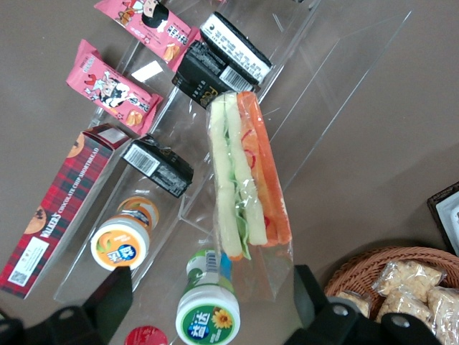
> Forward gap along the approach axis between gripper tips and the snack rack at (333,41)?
26.7 cm
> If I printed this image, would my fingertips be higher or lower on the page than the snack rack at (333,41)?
lower
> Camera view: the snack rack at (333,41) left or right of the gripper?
right
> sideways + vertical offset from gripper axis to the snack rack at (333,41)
right by 15.3 cm; up by 20.9 cm
